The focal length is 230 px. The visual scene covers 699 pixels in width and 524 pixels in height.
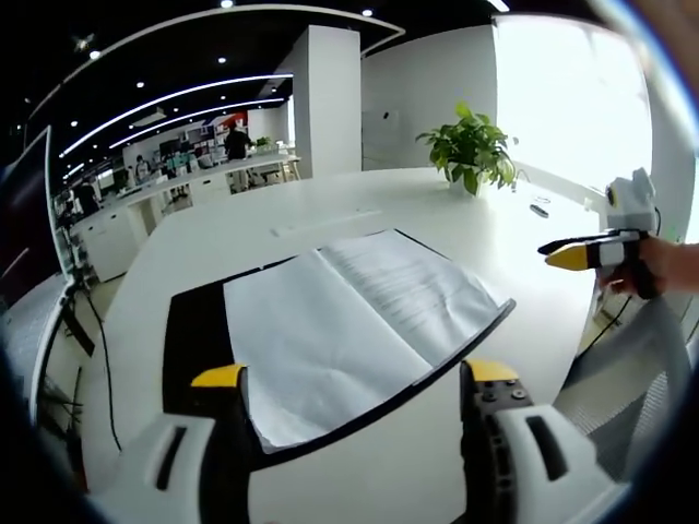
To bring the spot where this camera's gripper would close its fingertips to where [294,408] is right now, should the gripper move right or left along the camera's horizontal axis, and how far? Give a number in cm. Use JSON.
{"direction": "left", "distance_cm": 5.9}

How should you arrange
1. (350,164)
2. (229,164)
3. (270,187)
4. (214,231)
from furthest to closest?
(350,164), (229,164), (270,187), (214,231)

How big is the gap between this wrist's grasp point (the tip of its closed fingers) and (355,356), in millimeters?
125

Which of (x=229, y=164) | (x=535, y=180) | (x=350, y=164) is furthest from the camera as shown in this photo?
(x=350, y=164)

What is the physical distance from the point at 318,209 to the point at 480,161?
1.803 feet

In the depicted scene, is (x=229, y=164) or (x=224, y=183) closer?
(x=224, y=183)

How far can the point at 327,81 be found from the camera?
2187 millimetres

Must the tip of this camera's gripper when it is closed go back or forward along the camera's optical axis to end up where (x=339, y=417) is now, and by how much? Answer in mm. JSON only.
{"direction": "forward", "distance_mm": 60}

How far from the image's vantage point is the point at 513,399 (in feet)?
0.204

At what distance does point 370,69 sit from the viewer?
2.902m

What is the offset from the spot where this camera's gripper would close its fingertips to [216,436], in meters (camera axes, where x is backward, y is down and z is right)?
(0.069, -0.004, -0.046)

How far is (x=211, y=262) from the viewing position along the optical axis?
42.4 centimetres

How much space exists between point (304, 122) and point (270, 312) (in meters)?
2.911

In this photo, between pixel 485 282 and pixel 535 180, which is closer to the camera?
pixel 485 282

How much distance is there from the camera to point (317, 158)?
8.757ft

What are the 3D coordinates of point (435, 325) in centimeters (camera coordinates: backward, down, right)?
(-26.0, 7.8, 10.1)

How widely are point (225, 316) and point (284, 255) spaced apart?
0.584 ft

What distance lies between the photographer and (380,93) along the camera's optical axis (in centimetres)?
290.8

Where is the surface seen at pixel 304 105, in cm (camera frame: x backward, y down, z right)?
(-237.8, -197.7, -60.7)

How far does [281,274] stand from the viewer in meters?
0.373

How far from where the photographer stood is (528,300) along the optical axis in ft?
0.971

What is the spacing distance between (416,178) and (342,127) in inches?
82.02

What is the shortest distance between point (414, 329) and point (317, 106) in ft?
9.481

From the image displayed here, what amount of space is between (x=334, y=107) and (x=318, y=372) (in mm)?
3021

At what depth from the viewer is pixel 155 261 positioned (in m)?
0.437

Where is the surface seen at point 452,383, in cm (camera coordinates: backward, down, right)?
(-20.2, 12.9, 10.6)
